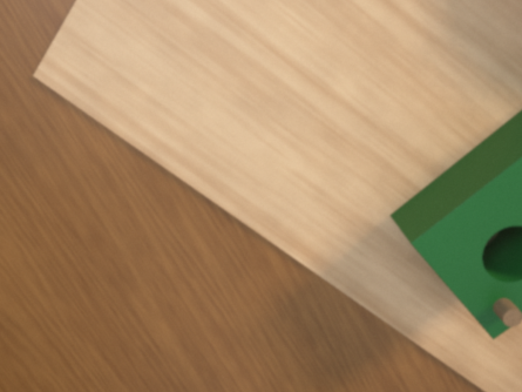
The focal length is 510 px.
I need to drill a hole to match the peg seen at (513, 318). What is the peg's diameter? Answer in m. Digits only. 0.01
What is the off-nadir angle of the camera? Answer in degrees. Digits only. 14
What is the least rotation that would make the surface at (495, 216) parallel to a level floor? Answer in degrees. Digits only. 0
